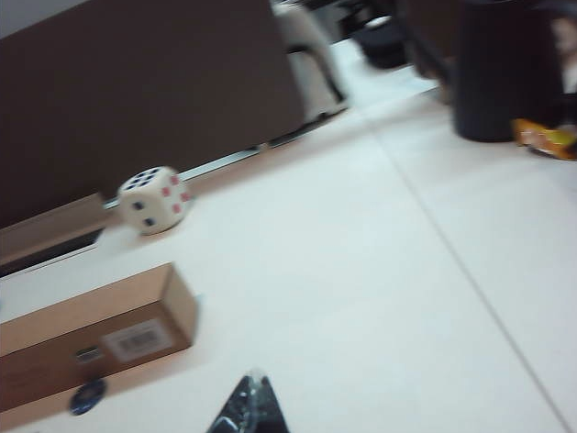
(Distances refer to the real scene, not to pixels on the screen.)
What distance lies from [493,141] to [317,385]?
15.52 inches

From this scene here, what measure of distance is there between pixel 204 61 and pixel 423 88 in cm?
40.3

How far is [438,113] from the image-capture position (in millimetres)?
674

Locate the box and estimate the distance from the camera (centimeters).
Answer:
(88,335), 41.3 centimeters

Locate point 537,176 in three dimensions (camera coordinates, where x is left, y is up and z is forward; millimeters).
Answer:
(-272, 44, 456)

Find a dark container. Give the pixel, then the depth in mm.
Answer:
(504, 71), 495 mm

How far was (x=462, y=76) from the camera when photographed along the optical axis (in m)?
0.538

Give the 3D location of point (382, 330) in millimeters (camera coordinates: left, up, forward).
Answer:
(-81, -99, 360)

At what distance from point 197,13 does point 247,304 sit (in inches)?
18.48

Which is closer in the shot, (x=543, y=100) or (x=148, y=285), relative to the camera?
(x=148, y=285)

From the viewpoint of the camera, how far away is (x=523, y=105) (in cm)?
50.2

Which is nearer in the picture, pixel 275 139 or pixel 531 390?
pixel 531 390

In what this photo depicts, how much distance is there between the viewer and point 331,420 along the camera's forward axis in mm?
310

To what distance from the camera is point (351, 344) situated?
36.0 cm

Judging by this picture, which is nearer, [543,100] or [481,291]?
[481,291]

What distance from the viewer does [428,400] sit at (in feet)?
0.972

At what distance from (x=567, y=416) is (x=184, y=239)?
0.503 metres

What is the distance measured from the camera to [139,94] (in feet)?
2.356

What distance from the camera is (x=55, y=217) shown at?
31.51 inches

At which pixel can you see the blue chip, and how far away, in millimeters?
(88, 396), 422 millimeters
